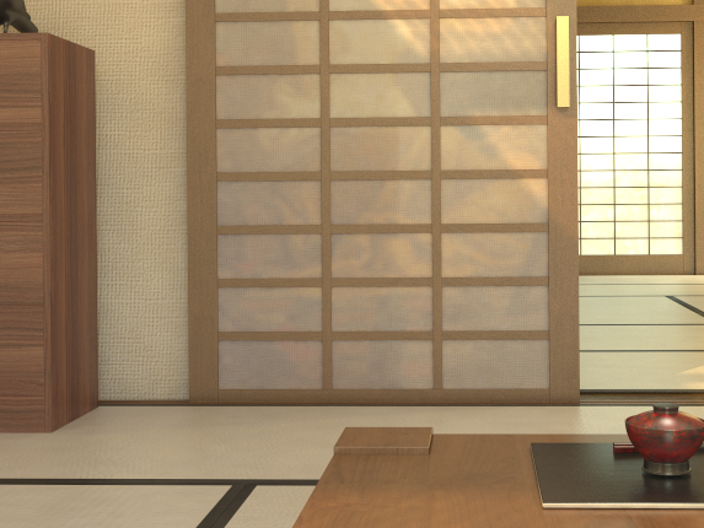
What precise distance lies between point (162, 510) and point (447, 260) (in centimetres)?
149

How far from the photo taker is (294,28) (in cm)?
367

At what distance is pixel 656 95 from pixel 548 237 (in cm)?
627

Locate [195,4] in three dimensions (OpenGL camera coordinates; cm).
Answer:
(-53, 88, -370)

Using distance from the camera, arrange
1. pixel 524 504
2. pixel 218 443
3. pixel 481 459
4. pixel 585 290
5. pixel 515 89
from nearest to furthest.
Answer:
pixel 524 504 < pixel 481 459 < pixel 218 443 < pixel 515 89 < pixel 585 290

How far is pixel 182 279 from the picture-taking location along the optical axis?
3.87m

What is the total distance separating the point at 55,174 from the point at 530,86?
1540 mm

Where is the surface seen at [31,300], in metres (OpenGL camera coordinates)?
(-0.95, -0.10, -3.32)

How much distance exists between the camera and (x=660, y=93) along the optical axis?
937 cm

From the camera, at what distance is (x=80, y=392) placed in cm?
357

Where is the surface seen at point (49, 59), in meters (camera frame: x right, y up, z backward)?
(-0.90, 0.61, -3.29)

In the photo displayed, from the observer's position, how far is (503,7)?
359 centimetres

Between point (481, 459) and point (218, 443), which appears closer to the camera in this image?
point (481, 459)

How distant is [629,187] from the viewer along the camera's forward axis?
31.0 ft

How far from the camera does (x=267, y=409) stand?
11.9ft

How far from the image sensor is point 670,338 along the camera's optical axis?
17.1ft

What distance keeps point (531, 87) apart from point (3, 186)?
5.56ft

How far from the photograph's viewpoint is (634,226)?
372 inches

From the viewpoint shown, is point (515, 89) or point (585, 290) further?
point (585, 290)

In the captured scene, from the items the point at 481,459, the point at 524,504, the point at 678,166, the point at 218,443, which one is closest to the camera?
the point at 524,504

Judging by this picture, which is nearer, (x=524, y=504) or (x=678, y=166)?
(x=524, y=504)

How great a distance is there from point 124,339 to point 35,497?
132 cm

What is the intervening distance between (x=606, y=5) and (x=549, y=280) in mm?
6402
